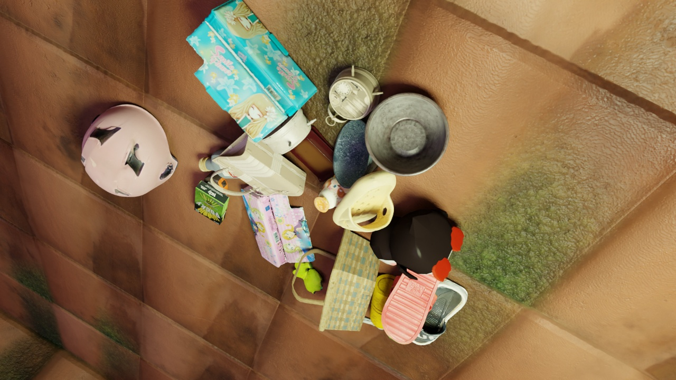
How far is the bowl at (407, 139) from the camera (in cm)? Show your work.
Opposite edges: (364, 134), (449, 134)
Real size ≈ 15.2 cm
Size in the image = 449 − 364 = 85 px
Focal length ≈ 480 px
Distance from the camera = focal length × real size / size in the image = 480 × 15.2 / 85 = 85.8 cm
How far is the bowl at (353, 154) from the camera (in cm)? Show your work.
Opposite edges: (345, 123), (355, 181)
Real size ≈ 11.5 cm
Size in the image = √((355 − 345)² + (181 − 123)²) = 59 px
Distance from the camera = focal length × real size / size in the image = 480 × 11.5 / 59 = 93.6 cm
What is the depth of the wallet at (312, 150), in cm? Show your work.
Opposite edges: (300, 142), (333, 175)
Real size ≈ 10.0 cm
Size in the image = √((333 − 300)² + (175 − 142)²) = 47 px
Distance from the camera = focal length × real size / size in the image = 480 × 10.0 / 47 = 102.1 cm
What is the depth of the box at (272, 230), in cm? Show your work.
Opposite edges: (257, 194), (279, 266)
Real size ≈ 18.9 cm
Size in the image = √((279 − 257)² + (266 − 194)²) = 75 px
Distance from the camera = focal length × real size / size in the image = 480 × 18.9 / 75 = 121.0 cm
